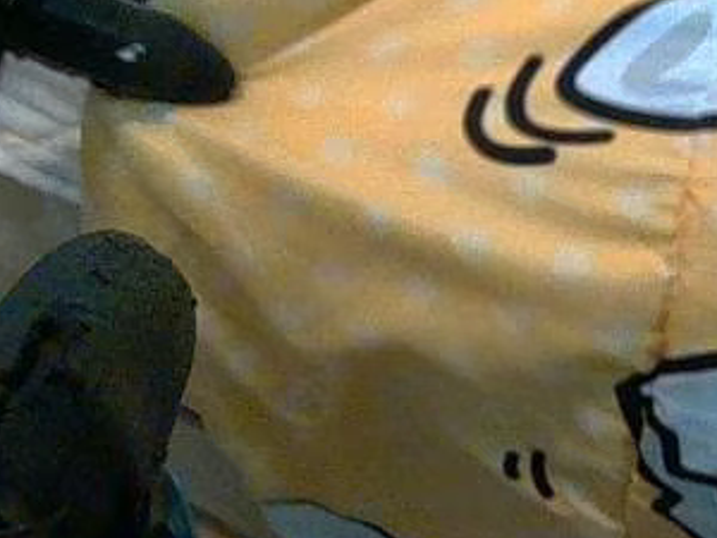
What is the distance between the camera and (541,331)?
0.957 feet

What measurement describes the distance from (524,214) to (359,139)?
66 mm

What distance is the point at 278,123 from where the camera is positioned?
0.33 m

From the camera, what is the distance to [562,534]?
350mm

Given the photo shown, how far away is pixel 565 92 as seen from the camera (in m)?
0.28

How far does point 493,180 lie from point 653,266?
0.173 feet

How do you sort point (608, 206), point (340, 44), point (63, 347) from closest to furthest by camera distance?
point (63, 347) → point (608, 206) → point (340, 44)

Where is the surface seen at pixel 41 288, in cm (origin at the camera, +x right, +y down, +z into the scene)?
(-2.7, 0.1, 8.5)

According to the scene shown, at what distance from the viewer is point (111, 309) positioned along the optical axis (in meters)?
0.09

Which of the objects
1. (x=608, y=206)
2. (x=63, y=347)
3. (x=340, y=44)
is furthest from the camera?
(x=340, y=44)

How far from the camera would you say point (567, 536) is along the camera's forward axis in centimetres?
34.9

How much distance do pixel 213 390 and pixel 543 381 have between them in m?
0.17

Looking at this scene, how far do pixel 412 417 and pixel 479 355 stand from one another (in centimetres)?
5.3

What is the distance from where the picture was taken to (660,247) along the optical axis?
0.869 ft

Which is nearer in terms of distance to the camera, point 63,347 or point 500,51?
point 63,347

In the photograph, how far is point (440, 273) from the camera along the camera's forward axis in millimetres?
297

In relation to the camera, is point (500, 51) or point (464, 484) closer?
point (500, 51)

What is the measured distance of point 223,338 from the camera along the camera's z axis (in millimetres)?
382

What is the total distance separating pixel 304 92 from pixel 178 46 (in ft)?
0.14

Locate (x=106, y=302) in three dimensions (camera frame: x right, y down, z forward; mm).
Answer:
(-22, 3, 86)

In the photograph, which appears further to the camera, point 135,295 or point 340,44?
point 340,44

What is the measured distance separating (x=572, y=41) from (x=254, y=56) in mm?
115

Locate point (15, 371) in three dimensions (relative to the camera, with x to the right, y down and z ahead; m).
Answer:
(-0.025, 0.007, 0.073)
